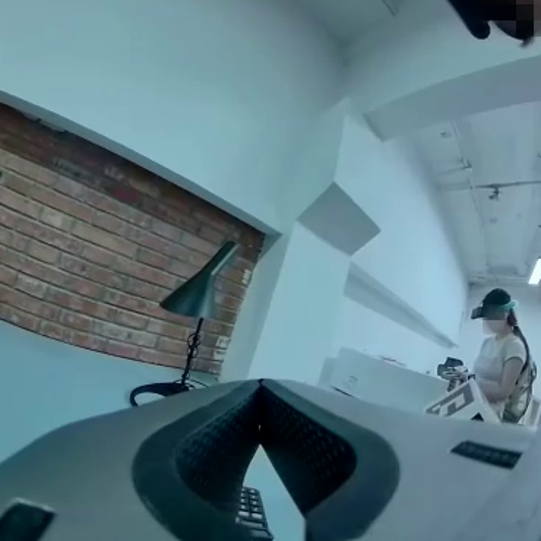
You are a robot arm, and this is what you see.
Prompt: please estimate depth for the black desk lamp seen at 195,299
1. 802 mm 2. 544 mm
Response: 2

